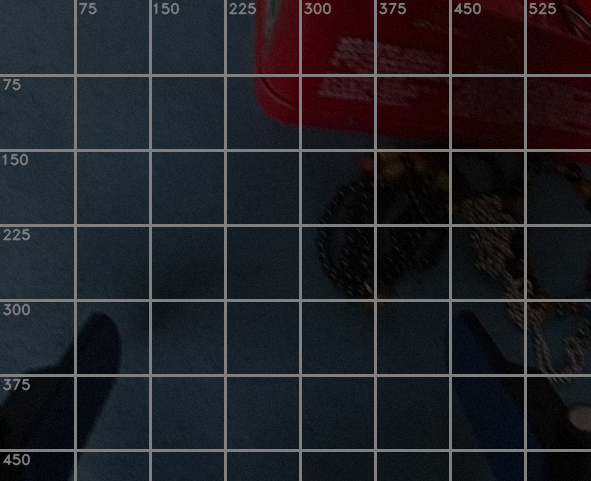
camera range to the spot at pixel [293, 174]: 5.8 in.
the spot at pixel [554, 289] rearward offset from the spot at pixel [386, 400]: 1.0 in.
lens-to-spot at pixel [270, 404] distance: 4.9 in.
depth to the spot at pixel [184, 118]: 5.7 in.
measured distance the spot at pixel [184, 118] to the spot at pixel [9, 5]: 3.4 in.
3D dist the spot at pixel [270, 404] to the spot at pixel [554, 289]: 4.1 in.
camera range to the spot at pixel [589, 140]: 6.3 in.
